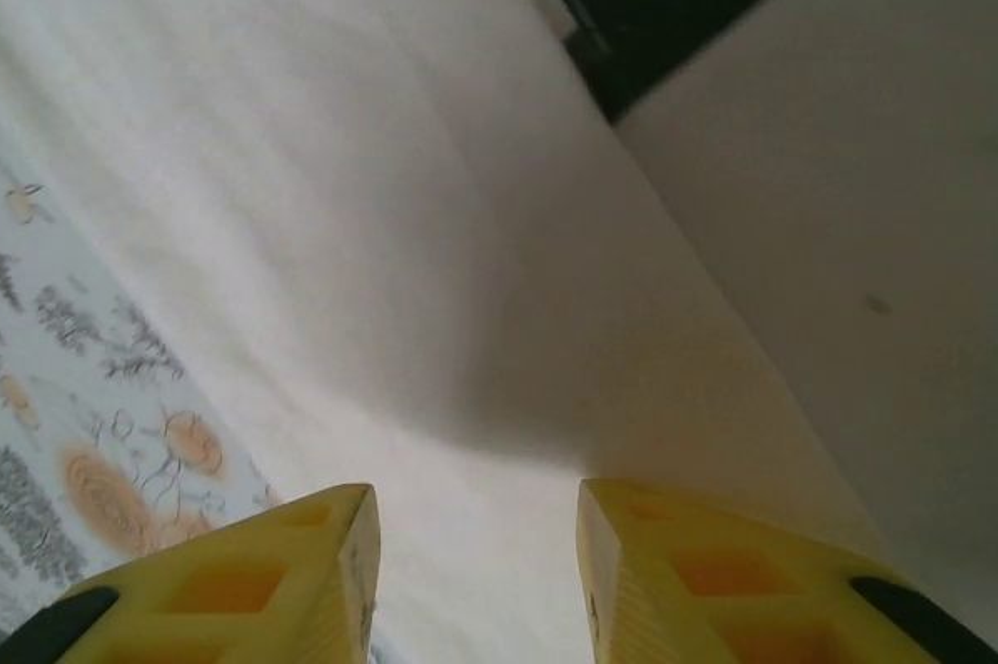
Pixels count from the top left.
Input: Give me the fingertip distance to the cloth at (311,120). Reply in plain English.
Output: 6.2 cm from the fingertips.
